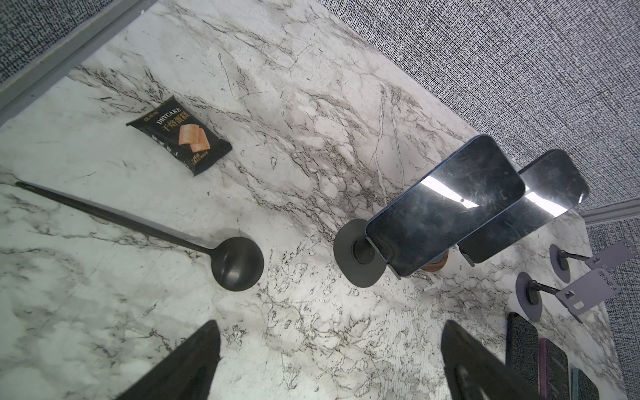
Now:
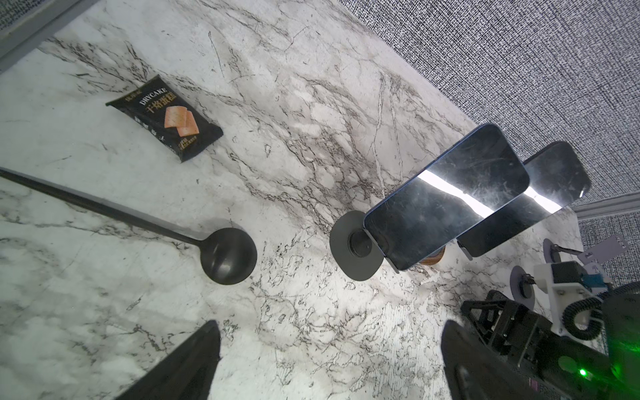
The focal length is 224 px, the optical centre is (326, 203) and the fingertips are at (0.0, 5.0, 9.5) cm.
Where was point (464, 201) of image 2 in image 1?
[462, 209]
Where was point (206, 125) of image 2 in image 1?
[216, 141]
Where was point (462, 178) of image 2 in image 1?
[459, 186]
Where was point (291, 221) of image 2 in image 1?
[296, 230]
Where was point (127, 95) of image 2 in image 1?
[145, 116]
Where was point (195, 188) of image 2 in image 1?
[206, 200]
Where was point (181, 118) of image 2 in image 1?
[193, 135]
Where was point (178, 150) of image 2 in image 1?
[191, 165]
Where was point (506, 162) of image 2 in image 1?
[501, 171]
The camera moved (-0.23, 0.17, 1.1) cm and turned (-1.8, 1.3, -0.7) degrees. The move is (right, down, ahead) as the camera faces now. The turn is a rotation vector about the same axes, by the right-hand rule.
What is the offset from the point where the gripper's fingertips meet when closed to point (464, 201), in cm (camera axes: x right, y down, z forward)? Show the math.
In image 1: (462, 209)
Lens distortion: small
With the camera's turn undone = (462, 209) rotated by (1.8, -1.3, 0.7) degrees = (455, 204)
Shift in x = 455 - 464 = -9 px, too small to triangulate
Depth ≈ 20.6 cm
Right of the camera = (x - centre x) * depth / focal length = (464 - 326) * 20.6 / 224 = 12.7 cm
Down from the camera = (y - centre y) * depth / focal length = (201 - 203) * 20.6 / 224 = -0.2 cm
Offset = (right, down, depth) - fingertips = (12.7, -0.2, 20.6) - (0.0, 5.0, 9.5) = (12.7, -5.2, 11.1) cm
If I closed now, would that point be between the fingertips? no
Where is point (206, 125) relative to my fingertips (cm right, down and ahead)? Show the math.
In image 1: (216, 141)
Lens distortion: small
With the camera's turn undone = (216, 141) rotated by (1.8, -1.3, 0.7) degrees = (209, 131)
Shift in y = 131 - 125 = 6 px, too small to triangulate
Depth ≈ 22.3 cm
Right of the camera ≈ -12.0 cm
Down from the camera ≈ -7.3 cm
Offset = (right, down, depth) - fingertips = (-12.0, -7.3, 22.3) - (0.0, 5.0, 9.5) = (-12.0, -12.3, 12.8) cm
If I closed now, would that point be between the fingertips? no
